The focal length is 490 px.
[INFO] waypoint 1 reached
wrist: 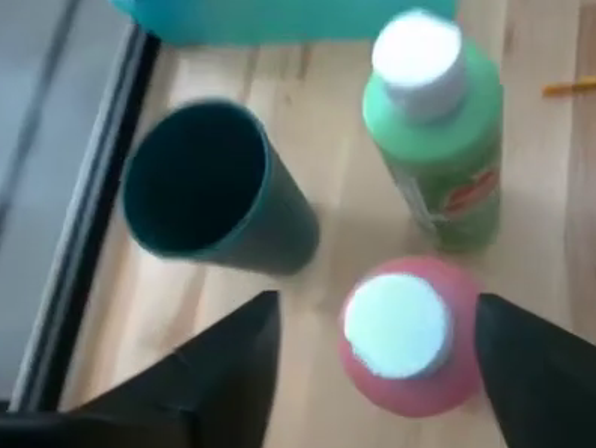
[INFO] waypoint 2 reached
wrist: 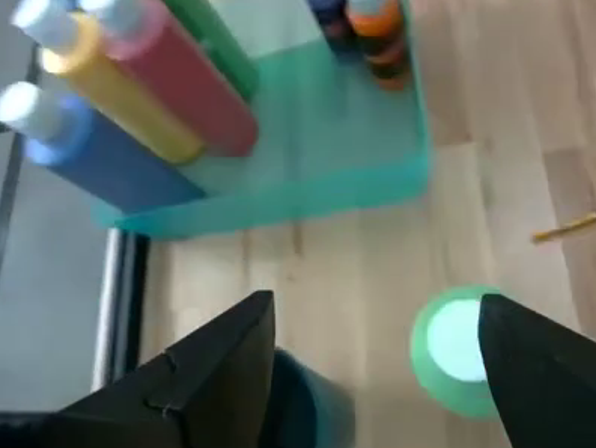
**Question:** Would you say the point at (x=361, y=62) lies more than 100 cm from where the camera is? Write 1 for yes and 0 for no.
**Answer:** 0

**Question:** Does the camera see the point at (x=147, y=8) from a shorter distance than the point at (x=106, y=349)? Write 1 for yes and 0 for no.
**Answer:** 1

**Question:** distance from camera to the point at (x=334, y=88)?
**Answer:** Maybe 41.9 cm.

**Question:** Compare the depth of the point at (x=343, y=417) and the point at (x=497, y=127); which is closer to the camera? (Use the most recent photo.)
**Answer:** The point at (x=343, y=417) is nearer.

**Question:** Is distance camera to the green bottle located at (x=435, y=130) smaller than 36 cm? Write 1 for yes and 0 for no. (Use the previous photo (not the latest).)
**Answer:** 1

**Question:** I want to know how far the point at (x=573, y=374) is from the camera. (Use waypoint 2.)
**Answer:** About 6.7 cm.

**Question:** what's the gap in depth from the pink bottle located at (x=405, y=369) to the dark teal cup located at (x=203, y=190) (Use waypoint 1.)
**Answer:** 17.1 cm farther.

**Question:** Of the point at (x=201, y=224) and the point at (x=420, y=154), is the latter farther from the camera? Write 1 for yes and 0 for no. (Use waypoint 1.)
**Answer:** 0

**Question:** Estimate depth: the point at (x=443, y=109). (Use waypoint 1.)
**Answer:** Around 15.7 cm.

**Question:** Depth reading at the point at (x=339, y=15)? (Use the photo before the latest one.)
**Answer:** Maybe 33.4 cm.

